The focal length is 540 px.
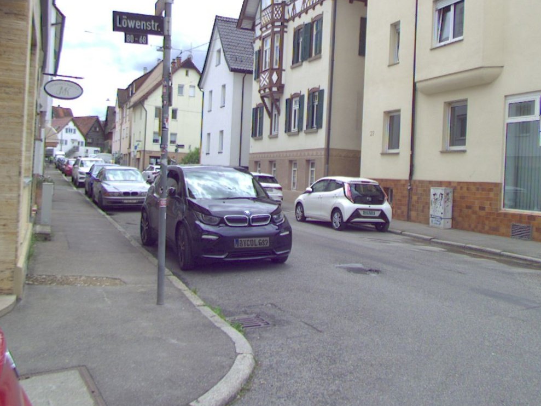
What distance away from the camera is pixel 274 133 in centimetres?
2813

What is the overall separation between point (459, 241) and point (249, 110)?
76.2 feet

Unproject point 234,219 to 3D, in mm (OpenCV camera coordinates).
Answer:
(-530, 234, 8098)

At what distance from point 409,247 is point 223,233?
5.33m

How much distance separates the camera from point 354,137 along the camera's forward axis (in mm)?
23798

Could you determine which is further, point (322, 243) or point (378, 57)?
point (378, 57)

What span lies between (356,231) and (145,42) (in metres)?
10.2

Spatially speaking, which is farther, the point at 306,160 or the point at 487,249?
the point at 306,160

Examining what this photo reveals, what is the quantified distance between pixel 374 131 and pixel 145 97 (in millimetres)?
49837

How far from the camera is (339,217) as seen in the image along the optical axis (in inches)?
593

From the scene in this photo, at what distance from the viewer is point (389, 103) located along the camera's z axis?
749 inches

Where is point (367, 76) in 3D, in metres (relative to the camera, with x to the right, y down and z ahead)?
(3.64, -4.56, 20.23)

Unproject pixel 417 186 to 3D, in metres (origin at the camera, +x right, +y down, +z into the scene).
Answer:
(4.68, -0.50, 17.50)

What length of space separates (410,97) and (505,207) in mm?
4431

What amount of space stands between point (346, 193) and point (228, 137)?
2063 cm

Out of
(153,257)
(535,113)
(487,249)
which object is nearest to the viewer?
(153,257)

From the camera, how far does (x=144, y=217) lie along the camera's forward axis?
10.8m

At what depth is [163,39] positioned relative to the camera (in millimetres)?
5599

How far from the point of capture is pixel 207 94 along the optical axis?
39288mm

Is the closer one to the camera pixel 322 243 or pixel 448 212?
pixel 322 243

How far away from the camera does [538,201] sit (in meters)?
13.9

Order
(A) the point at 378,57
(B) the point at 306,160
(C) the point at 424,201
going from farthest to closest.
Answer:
1. (B) the point at 306,160
2. (A) the point at 378,57
3. (C) the point at 424,201

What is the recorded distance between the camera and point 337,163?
23519mm
